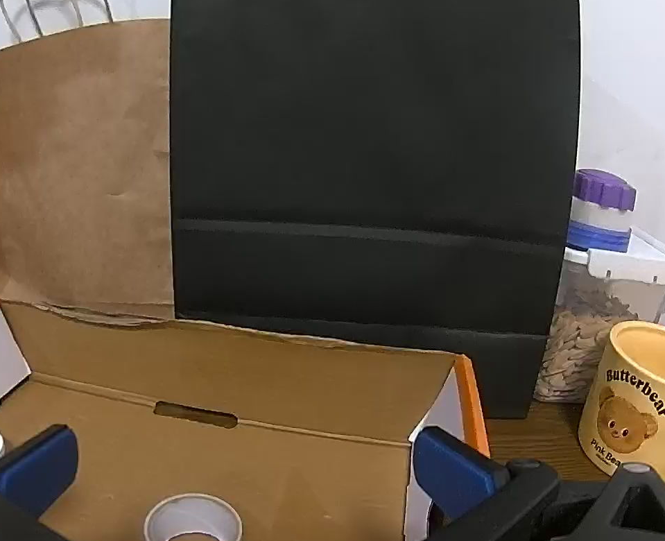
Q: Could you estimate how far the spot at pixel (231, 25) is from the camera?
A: Its depth is about 0.282 m.
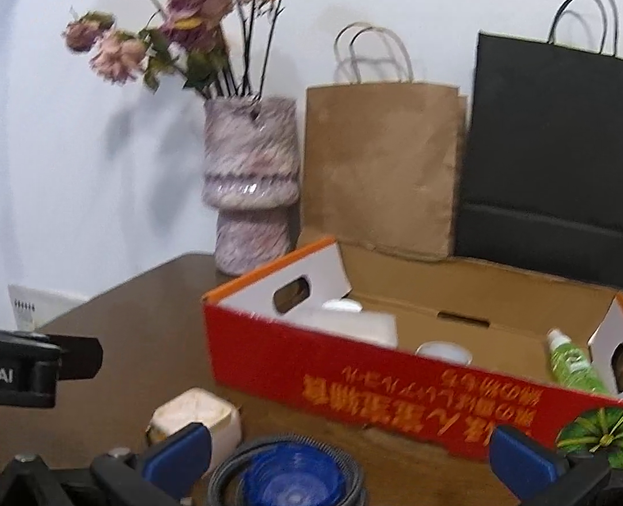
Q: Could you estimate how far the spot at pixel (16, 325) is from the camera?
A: Its depth is about 1.089 m.
